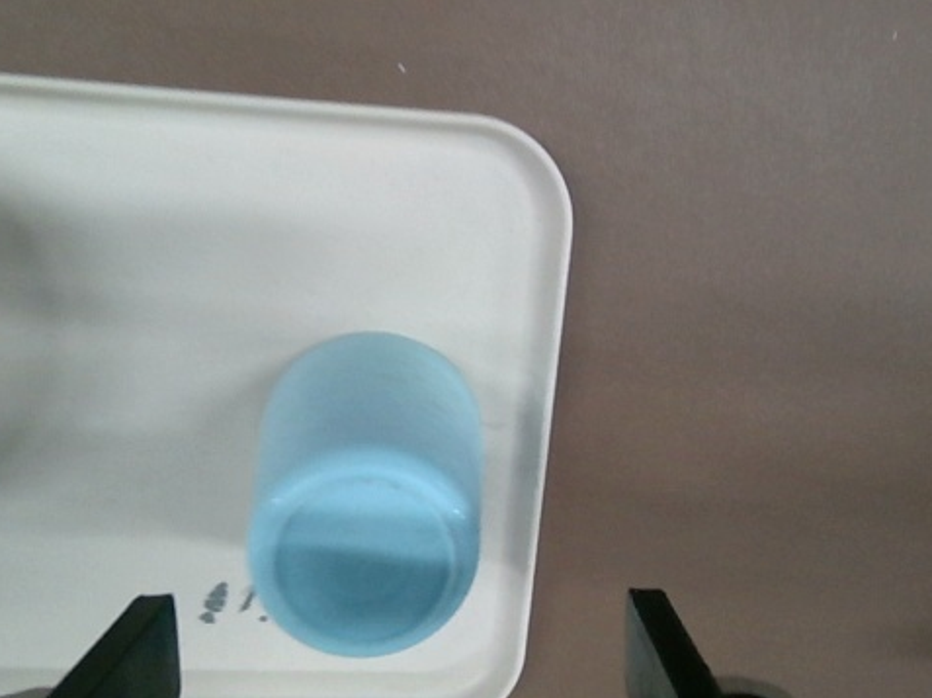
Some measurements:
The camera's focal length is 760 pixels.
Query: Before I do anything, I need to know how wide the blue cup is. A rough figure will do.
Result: 2 inches
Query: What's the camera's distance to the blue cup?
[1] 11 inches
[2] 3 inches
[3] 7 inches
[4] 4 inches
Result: [3] 7 inches
